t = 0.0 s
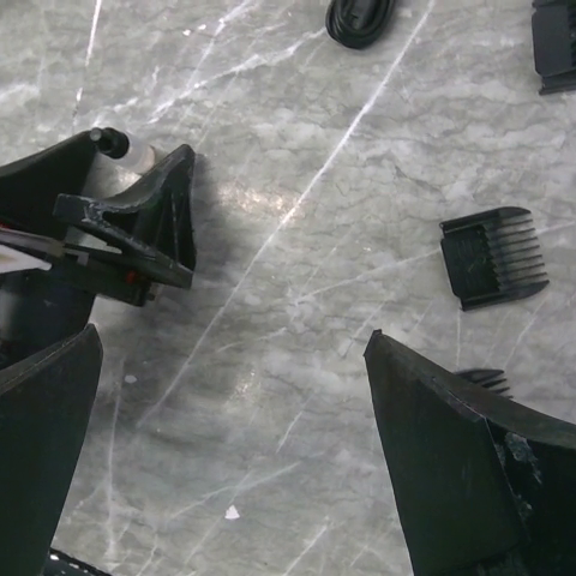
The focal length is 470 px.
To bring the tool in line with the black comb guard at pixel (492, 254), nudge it right.
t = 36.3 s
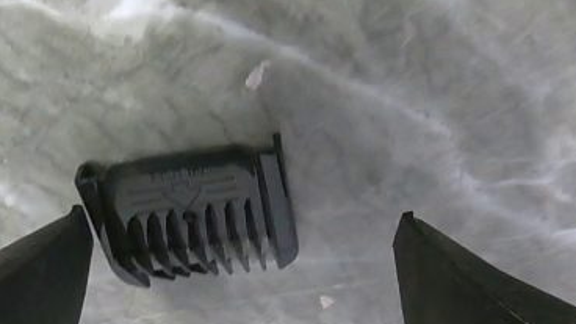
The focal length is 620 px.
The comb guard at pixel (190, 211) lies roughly 0.5 inches from the fingertips.
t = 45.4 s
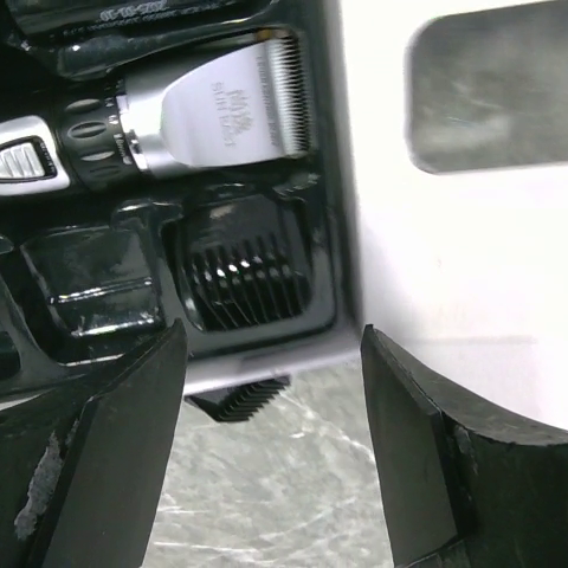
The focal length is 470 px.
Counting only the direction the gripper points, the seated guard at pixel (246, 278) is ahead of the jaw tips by 1.4 inches.
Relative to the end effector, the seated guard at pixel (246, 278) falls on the left.
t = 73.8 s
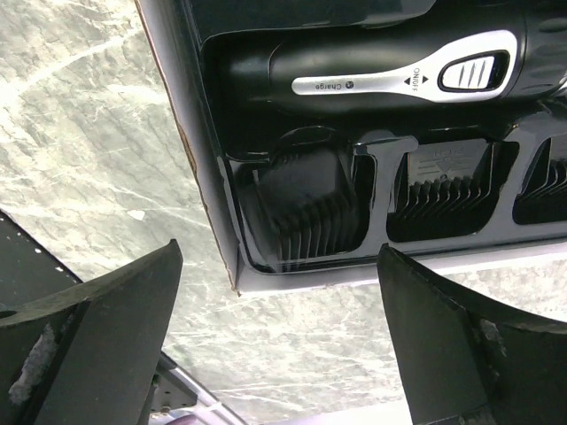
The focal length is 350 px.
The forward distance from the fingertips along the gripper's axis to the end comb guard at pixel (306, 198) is 0.9 inches.
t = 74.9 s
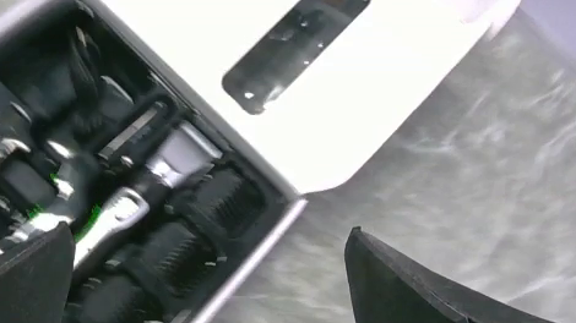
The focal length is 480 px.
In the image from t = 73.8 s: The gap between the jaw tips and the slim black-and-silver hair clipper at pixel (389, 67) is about 3.3 inches.
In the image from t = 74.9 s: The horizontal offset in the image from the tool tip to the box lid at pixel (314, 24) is 3.1 inches to the right.
